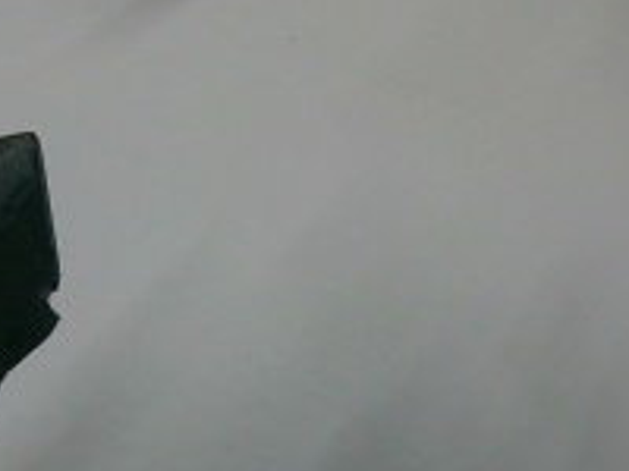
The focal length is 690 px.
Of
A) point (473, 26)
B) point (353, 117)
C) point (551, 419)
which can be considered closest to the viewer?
point (551, 419)

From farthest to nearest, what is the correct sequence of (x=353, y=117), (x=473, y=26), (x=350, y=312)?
(x=473, y=26), (x=353, y=117), (x=350, y=312)

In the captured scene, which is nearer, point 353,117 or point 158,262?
point 158,262

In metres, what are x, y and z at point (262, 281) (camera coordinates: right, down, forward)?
(-0.013, 0.011, 0.167)

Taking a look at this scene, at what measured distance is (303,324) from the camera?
0.157 metres

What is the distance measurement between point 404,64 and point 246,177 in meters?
0.066

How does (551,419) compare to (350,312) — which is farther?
(350,312)

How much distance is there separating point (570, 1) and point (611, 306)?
12.5 centimetres

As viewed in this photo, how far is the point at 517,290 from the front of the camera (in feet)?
0.515

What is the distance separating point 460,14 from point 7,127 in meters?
0.155

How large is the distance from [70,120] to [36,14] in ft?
0.249

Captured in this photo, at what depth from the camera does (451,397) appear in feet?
0.467

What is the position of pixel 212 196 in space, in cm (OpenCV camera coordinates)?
(-2.8, -1.1, 18.7)

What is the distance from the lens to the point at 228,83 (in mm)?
219

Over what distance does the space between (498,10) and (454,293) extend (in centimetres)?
11.9

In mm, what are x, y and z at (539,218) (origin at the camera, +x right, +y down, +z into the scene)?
(56, -4, 170)

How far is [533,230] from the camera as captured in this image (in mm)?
168

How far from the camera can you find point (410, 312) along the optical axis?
0.513ft

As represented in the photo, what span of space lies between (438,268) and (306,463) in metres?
0.055

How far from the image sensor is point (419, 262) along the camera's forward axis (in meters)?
0.165

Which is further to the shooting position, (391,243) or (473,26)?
(473,26)

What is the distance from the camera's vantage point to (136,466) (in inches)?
5.54

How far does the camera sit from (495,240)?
0.548 ft
